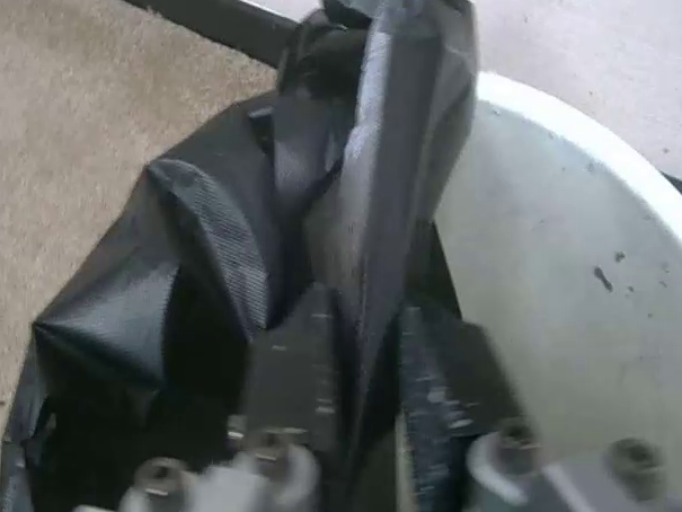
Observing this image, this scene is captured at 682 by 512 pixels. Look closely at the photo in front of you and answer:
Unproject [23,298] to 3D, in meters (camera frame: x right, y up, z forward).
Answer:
(-0.333, -0.033, 0.556)

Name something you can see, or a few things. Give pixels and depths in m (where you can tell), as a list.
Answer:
- trash bin (628, 281): 0.224 m
- trash bag (368, 133)

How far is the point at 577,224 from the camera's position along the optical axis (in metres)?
0.237

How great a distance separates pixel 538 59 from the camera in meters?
0.475

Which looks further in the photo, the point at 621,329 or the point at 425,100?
the point at 621,329

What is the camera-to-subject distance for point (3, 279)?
567 mm

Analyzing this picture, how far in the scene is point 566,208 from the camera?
0.782 ft

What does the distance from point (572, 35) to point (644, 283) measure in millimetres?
276

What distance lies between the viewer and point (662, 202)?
203 millimetres

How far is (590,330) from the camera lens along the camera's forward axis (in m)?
0.252

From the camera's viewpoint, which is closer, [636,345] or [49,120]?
[636,345]

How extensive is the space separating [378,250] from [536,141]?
139 millimetres

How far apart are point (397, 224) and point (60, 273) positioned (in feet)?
1.759

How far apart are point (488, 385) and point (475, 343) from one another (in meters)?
0.011

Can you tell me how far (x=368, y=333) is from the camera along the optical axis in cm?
11.7

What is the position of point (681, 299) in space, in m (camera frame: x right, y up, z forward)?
(0.123, -0.012, 0.203)

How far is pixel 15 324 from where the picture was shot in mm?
543

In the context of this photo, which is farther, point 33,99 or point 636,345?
point 33,99
